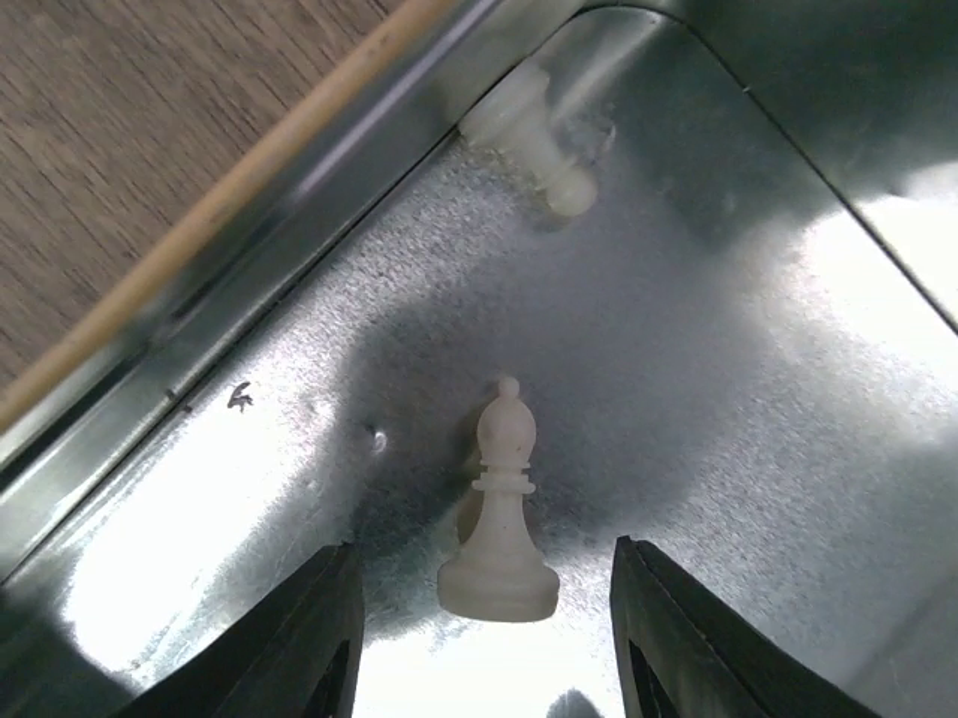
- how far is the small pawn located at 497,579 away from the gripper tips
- Approximately 4 millimetres.
